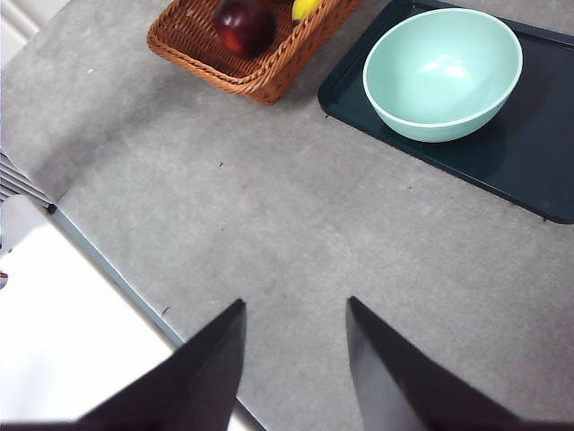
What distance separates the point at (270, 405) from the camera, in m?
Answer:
0.315 m
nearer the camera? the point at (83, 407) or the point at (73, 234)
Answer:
the point at (83, 407)
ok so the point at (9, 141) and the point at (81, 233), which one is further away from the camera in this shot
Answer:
the point at (9, 141)
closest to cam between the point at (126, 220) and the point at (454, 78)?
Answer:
the point at (454, 78)
